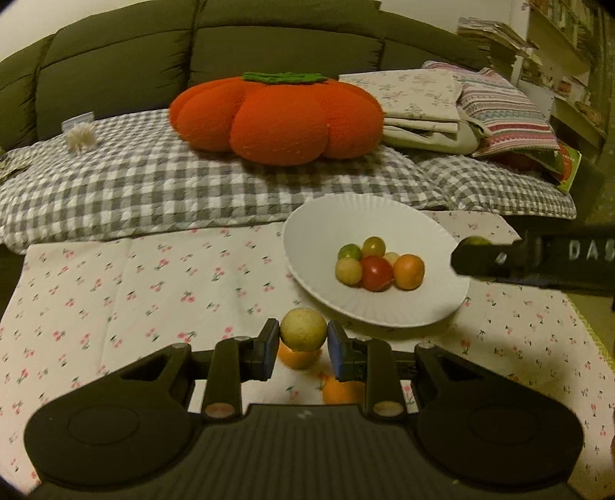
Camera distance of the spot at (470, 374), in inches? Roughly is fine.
approximately 3 inches

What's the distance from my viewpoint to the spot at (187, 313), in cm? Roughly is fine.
approximately 26 centimetres

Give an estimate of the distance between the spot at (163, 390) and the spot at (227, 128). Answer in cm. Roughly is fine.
approximately 34 centimetres

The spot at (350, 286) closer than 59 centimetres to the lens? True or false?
true

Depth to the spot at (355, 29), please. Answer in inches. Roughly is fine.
approximately 26 inches

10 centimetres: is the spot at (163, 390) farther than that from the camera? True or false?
false

